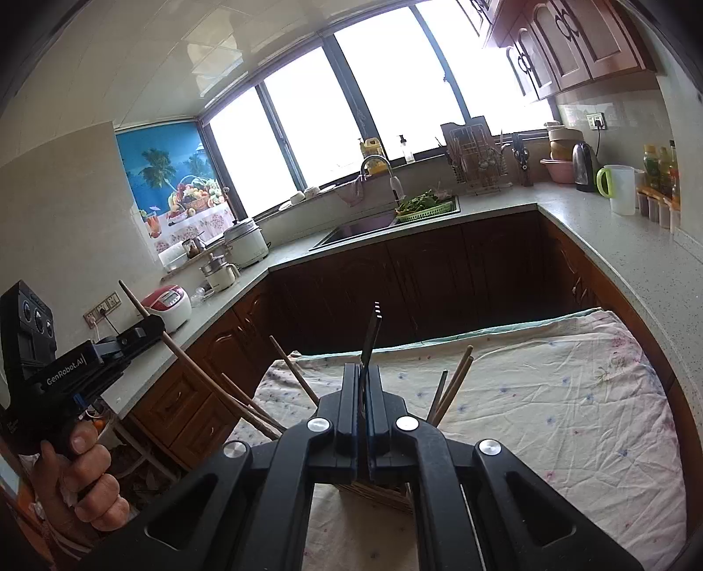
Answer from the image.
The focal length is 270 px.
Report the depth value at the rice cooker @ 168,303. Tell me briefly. It's 1089 mm away.
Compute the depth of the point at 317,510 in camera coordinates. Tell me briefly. 293 mm from the camera.
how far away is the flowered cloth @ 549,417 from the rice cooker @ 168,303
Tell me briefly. Somewhere around 1444 mm.
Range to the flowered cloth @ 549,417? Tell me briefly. It's about 282 mm away.
